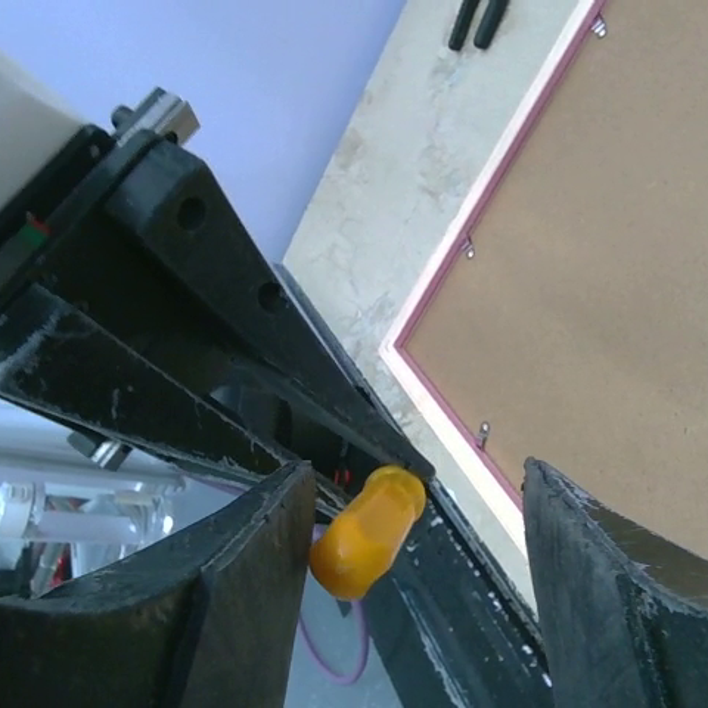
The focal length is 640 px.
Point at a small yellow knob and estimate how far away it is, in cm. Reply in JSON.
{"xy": [357, 546], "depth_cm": 13.1}
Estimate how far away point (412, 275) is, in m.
0.532
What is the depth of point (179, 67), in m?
0.610
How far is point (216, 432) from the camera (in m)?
0.162
